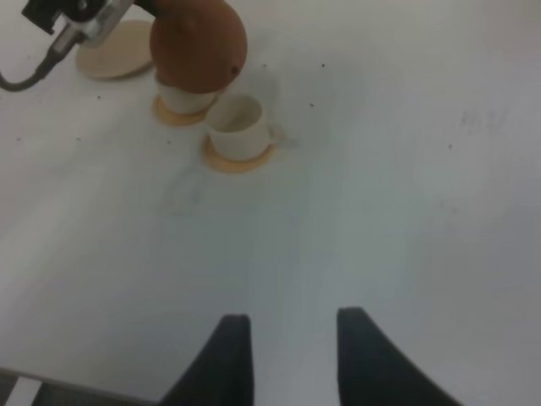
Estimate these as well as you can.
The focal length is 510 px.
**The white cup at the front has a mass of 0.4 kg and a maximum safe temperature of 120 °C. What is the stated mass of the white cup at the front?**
The stated mass of the white cup at the front is 0.4 kg.

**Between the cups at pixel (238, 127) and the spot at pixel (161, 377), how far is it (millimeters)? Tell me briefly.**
approx 248 millimetres

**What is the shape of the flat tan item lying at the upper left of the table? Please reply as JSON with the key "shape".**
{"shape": "round"}

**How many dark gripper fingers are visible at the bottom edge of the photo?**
Two gripper fingers.

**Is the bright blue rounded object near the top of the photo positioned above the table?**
It is brown, not blue, and yes.

